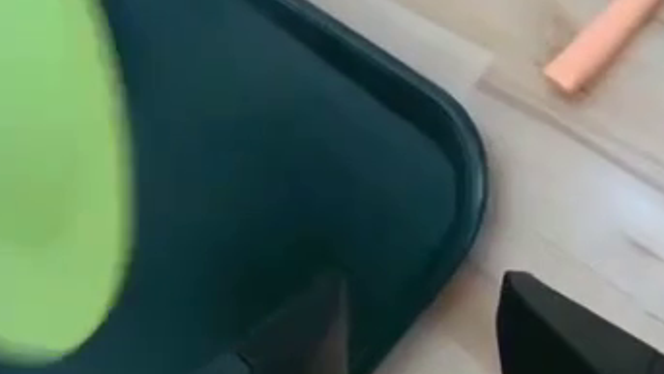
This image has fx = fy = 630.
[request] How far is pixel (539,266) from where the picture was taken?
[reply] around 11.2 in
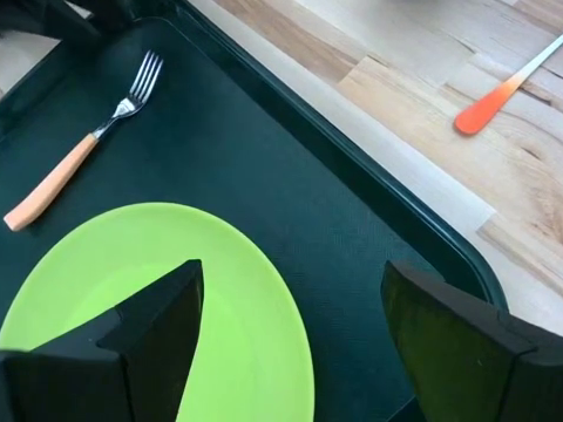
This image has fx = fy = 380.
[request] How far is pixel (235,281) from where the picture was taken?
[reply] around 10.4 in
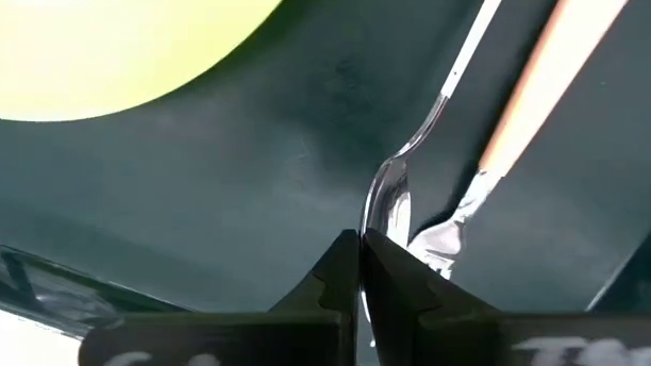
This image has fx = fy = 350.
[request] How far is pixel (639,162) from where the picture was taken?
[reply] around 5.1 in
